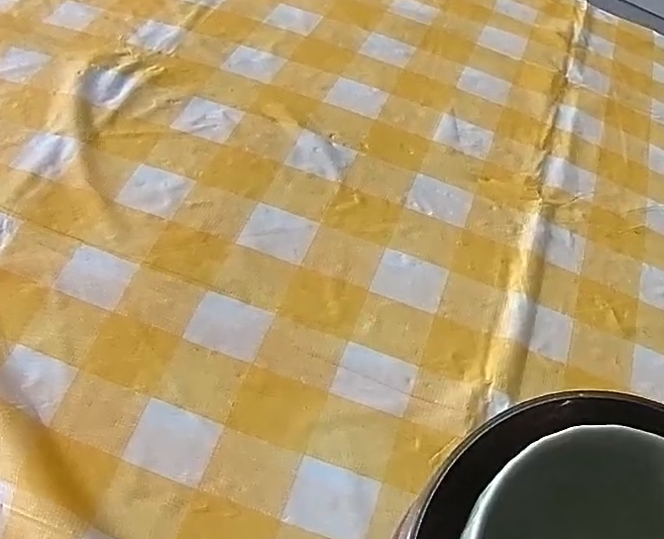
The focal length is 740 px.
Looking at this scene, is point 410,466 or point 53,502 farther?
point 410,466

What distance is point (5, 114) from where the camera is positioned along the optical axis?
350 mm

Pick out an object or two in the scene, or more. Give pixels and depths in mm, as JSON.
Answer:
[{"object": "pale green bowl", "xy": [625, 517], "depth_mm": 165}]

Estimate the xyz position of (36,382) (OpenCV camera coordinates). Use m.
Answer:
(-0.113, 0.037, 0.263)

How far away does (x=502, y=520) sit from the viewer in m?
0.152

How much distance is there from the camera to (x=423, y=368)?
0.960 feet

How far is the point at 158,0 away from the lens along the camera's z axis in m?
0.430

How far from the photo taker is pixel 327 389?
0.280 meters

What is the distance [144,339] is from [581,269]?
0.203 m

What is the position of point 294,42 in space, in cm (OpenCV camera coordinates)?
(-2.6, -13.3, 42.1)

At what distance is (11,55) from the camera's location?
382 mm

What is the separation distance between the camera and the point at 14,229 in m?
0.306

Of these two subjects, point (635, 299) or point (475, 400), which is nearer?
point (475, 400)

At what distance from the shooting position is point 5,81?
1.204 ft

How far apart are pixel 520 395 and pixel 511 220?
0.100 metres

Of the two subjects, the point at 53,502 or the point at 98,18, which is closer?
the point at 53,502

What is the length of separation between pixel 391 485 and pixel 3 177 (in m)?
0.227

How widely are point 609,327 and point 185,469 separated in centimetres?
19.9
